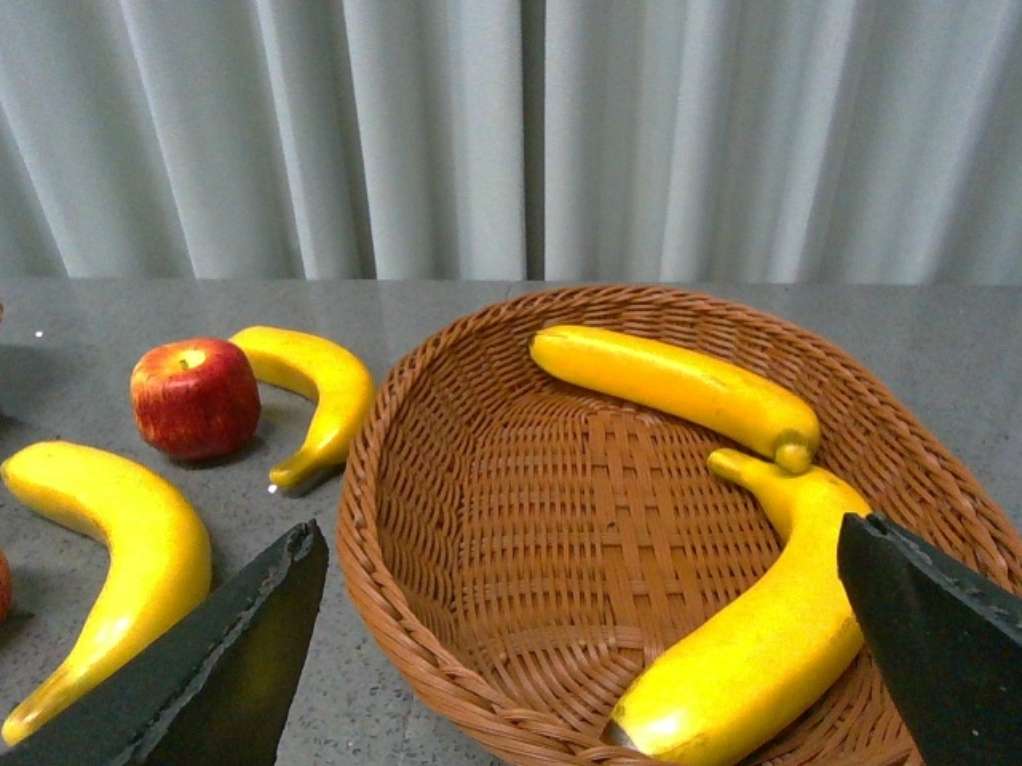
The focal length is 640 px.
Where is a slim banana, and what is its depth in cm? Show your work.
Location: (671, 383)
Endpoints: (543, 330), (818, 441)
Size in the image = √((818 − 543)² + (441 − 330)²) = 297 px
Physical size ≈ 17.4 cm
Depth = focal length × physical size / size in the image = 640 × 17.4 / 297 = 37.5 cm
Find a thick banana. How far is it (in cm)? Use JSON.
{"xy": [767, 639], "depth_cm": 21.7}
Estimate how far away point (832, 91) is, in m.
0.541
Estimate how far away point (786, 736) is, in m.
0.214
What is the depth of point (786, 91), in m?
0.568
